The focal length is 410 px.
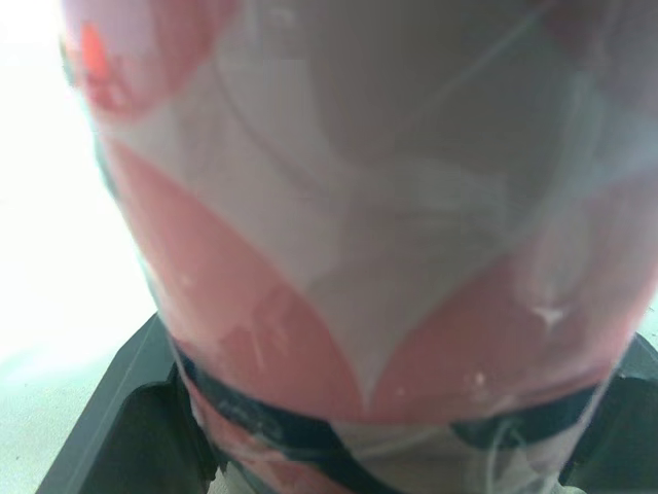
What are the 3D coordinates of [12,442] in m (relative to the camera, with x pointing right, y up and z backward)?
(-0.072, -0.044, -0.090)

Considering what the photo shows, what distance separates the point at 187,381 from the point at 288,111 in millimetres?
45

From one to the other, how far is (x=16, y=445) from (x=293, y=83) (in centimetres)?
10.2

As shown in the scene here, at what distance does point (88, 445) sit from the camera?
55 mm

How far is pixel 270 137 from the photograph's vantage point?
0.046 meters

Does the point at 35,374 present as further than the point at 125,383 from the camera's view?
Yes

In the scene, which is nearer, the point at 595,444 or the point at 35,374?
the point at 595,444

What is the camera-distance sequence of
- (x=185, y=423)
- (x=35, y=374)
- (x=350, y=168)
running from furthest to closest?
(x=35, y=374), (x=185, y=423), (x=350, y=168)

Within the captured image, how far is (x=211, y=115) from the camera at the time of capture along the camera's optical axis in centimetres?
4.8

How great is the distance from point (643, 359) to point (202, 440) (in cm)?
7.0

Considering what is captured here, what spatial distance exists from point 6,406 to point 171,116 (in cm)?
9.1

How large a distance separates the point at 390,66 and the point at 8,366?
0.119 m

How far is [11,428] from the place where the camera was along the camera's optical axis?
92 millimetres

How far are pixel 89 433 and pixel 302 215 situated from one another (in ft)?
0.142

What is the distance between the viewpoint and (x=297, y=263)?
4.8 cm

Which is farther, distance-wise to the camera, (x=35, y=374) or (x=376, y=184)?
(x=35, y=374)

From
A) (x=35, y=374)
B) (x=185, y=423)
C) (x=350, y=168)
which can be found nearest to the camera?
(x=350, y=168)

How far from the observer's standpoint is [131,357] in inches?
2.43

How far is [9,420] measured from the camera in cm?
9.4

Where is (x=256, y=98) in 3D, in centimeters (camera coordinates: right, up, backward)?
(-0.8, 1.7, -4.6)

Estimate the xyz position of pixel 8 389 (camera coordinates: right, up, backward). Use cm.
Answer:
(-8.0, -3.5, -9.9)

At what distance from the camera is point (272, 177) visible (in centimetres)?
4.7

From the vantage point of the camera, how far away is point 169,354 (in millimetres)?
62
